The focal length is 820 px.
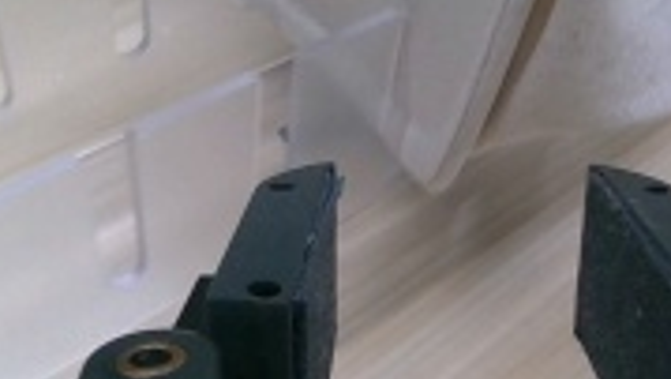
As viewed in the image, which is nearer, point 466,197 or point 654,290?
point 654,290

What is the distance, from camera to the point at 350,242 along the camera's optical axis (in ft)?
0.752

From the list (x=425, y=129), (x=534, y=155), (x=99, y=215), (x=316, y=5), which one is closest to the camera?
(x=99, y=215)

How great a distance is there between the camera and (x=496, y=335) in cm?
20.8

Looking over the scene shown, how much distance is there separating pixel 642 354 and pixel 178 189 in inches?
4.33

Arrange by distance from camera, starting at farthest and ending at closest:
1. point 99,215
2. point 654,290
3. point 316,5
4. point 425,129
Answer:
point 316,5
point 425,129
point 99,215
point 654,290

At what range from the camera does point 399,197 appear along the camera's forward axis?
0.240m

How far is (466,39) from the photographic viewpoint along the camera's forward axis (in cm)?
16.6

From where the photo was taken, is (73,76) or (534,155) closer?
(73,76)

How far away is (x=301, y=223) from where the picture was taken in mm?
97

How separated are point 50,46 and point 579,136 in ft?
0.515

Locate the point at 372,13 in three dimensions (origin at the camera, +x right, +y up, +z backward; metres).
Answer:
(0.009, 0.042, -0.197)

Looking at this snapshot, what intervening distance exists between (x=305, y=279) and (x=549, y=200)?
0.167 metres

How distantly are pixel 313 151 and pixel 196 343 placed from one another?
121 millimetres

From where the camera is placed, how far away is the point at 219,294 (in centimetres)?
8.1

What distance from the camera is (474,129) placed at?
17.4cm

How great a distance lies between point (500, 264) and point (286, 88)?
0.278 ft

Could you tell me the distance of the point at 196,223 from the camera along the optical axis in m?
0.185

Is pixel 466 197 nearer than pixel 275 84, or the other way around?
pixel 275 84

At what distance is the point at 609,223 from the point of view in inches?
3.94

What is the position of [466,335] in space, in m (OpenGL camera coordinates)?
(0.034, -0.038, -0.209)

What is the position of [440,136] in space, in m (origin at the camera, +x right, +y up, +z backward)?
(0.024, 0.012, -0.183)
